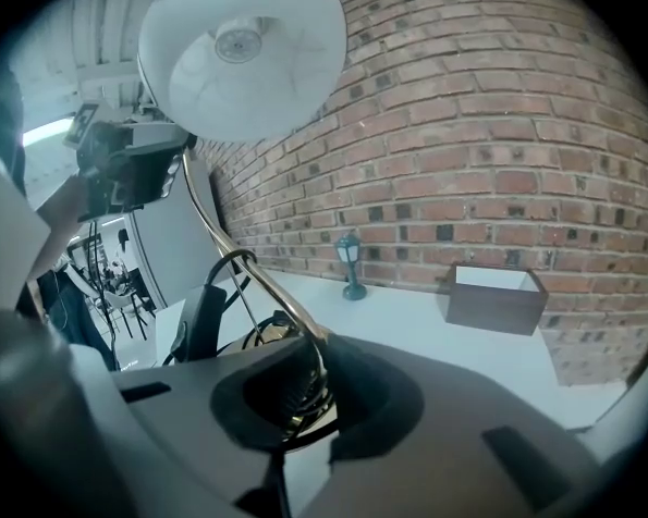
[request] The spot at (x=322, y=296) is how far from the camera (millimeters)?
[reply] The spot at (x=322, y=296) sits about 528 mm away.
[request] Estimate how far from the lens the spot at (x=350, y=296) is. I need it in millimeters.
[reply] Maybe 474 mm.
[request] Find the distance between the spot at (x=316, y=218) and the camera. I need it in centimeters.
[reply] The depth is 57.6 cm.
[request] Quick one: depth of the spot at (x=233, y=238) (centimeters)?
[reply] About 106.0 cm.
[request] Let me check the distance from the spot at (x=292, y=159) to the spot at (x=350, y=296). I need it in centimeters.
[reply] They're about 51.5 cm apart.
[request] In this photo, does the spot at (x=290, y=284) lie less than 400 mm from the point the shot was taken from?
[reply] no
